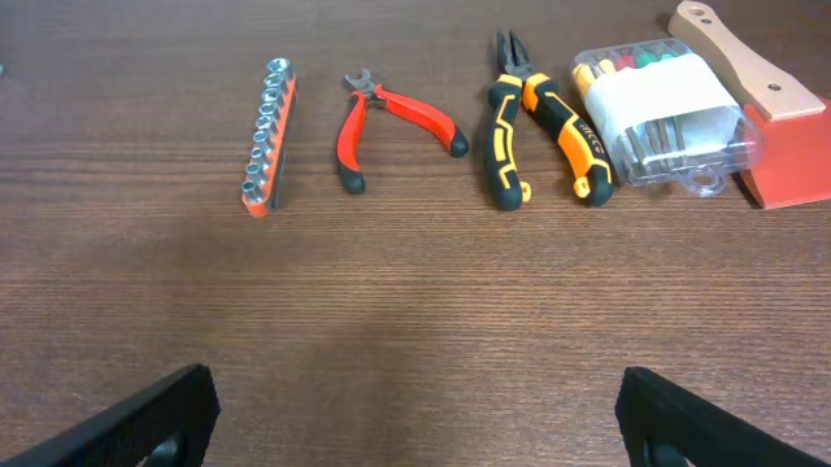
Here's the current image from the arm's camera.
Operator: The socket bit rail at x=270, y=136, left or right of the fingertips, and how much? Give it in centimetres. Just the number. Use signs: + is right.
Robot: -8.9
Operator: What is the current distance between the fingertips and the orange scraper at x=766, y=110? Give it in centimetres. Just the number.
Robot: 28.1
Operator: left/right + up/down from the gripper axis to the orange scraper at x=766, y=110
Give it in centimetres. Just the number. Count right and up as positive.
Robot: 20.9, 3.4
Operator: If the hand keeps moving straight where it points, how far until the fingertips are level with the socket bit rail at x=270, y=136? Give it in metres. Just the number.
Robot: 0.191
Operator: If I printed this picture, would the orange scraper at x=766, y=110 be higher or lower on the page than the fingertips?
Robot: higher
